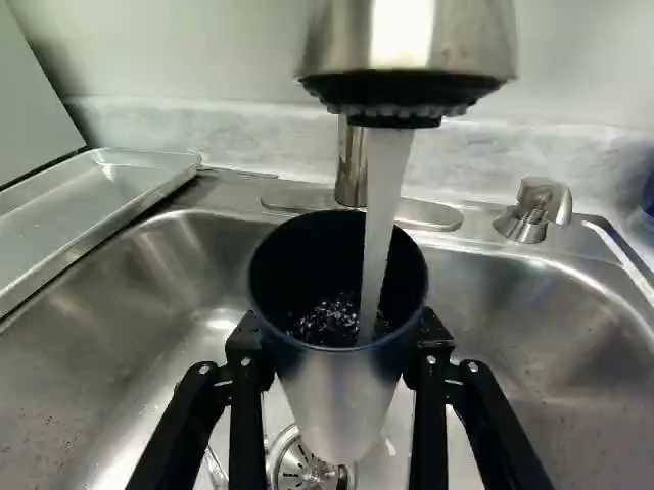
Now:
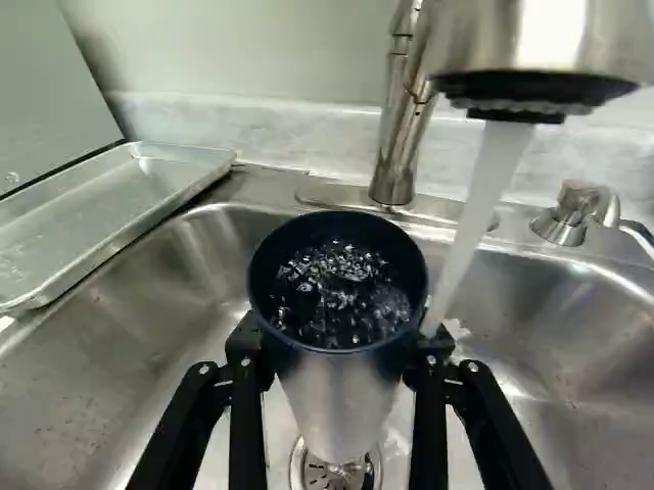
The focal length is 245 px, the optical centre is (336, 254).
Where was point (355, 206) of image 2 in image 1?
[323, 209]
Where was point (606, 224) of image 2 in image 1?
[558, 221]
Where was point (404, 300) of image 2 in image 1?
moved
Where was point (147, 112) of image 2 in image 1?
[111, 118]
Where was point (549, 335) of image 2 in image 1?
[516, 331]
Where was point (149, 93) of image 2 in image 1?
[112, 98]
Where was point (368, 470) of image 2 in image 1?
[341, 475]
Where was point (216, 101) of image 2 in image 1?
[179, 105]
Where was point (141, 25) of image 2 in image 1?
[100, 30]
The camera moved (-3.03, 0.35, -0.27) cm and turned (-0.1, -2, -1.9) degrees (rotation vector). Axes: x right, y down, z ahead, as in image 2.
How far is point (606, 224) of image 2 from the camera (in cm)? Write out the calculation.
Same point in image 1: (558, 221)
Lens distortion: too large to triangulate
Depth by eye ≈ 19.3 cm
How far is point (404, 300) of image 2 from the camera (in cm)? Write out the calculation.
Same point in image 1: it moved, so can't triangulate
Depth by eye ≈ 12.7 cm
